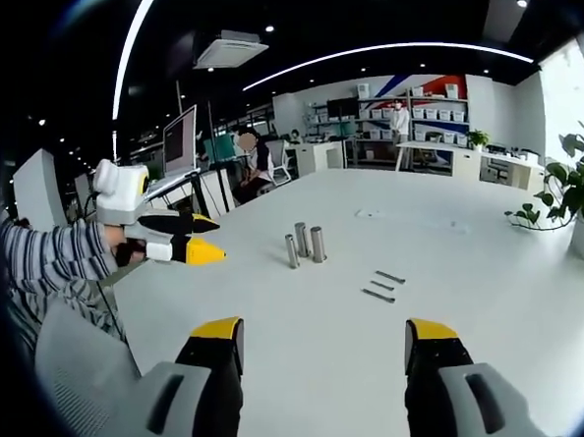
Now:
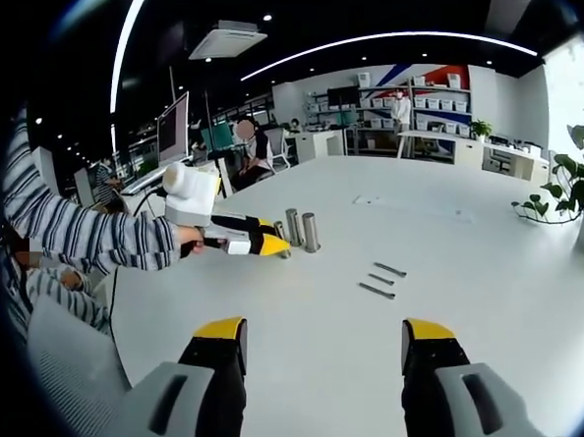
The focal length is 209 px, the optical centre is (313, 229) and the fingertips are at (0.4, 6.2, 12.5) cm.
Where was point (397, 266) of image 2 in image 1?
[397, 274]
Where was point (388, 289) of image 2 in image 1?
[389, 294]
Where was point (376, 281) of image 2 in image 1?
[377, 287]
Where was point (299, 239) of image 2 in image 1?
[307, 250]
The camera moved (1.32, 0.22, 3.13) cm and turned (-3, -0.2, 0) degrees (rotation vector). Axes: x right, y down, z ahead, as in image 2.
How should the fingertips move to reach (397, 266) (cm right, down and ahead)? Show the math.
In image 1: (397, 274)
Lens distortion: small
Corrected for the turn = (397, 274) rotated by (3, 0.2, 0) degrees = (397, 263)
Shift in y = 263 - 266 = -3 px, too small to triangulate
Depth by eye ~ 28.6 cm
Right of the camera ~ 12.4 cm
Down from the camera ~ 5.4 cm
Offset = (right, down, depth) - fingertips = (12.4, 5.4, 28.6) - (0.4, 6.2, 12.5) = (12.0, -0.8, 16.1) cm
Between the fingers? no
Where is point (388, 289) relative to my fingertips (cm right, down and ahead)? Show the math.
In image 1: (389, 294)
Lens distortion: small
Corrected for the turn = (389, 294) rotated by (3, 0.2, 0) degrees = (389, 282)
Shift in y = 282 - 289 = -7 px, too small to triangulate
Depth by eye ~ 25.1 cm
Right of the camera ~ 9.8 cm
Down from the camera ~ 7.7 cm
Offset = (right, down, depth) - fingertips = (9.8, 7.7, 25.1) - (0.4, 6.2, 12.5) = (9.4, 1.5, 12.6) cm
Between the fingers? no
